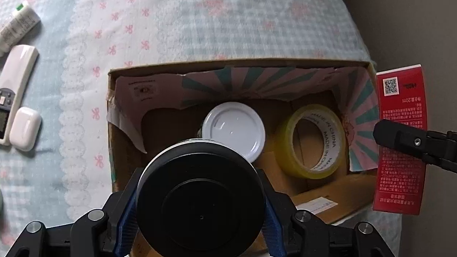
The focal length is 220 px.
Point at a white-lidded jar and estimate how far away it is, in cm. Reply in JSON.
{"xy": [233, 124], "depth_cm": 23.0}
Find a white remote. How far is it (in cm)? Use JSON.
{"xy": [20, 61], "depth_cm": 25.0}
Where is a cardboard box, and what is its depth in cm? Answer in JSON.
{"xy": [161, 128], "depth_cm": 26.8}
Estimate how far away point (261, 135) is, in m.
0.232
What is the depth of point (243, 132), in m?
0.230
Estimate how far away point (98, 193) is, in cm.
24.5
